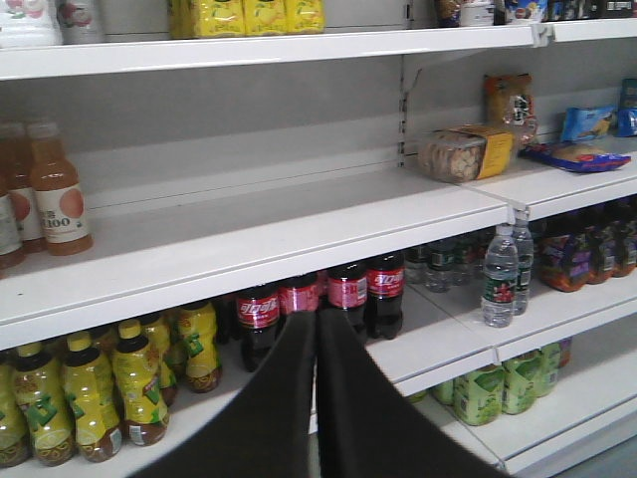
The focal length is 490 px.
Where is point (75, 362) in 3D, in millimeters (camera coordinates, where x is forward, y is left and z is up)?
(705, 341, -195)

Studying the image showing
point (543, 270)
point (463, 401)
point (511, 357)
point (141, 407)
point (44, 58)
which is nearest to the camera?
point (44, 58)

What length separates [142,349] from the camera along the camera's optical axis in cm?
73.7

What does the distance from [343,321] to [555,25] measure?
0.837 meters

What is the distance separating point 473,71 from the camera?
46.24 inches

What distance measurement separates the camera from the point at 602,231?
115.7cm

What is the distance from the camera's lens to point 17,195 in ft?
2.423

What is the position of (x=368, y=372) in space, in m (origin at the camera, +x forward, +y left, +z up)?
(0.087, -0.009, -0.026)

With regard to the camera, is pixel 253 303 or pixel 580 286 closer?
pixel 253 303

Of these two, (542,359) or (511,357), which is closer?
(511,357)

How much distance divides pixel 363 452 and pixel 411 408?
0.64 inches

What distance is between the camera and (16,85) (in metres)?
0.803

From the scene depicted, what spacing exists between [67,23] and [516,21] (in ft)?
2.525

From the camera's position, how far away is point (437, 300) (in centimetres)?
116.5

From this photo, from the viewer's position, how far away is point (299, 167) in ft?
3.504

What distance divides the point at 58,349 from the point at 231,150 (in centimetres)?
47.2

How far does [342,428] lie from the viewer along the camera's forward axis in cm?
7.0

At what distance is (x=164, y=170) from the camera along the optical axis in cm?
95.0

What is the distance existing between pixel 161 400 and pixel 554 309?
2.772ft

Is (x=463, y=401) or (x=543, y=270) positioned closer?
(x=463, y=401)

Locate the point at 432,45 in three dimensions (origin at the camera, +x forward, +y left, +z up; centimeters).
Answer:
(70.6, -16.7, 25.7)

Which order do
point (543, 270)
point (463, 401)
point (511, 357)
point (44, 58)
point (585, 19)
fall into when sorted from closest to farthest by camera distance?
point (44, 58), point (585, 19), point (511, 357), point (463, 401), point (543, 270)

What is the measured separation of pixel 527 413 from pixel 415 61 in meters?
0.850
